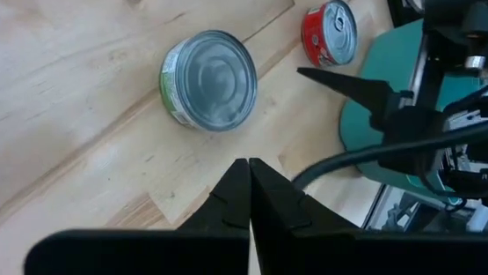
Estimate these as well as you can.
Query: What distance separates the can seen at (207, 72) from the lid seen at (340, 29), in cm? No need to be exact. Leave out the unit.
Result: 23
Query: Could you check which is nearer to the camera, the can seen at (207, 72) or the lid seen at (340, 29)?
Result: can
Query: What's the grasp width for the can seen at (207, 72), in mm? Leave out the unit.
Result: 86
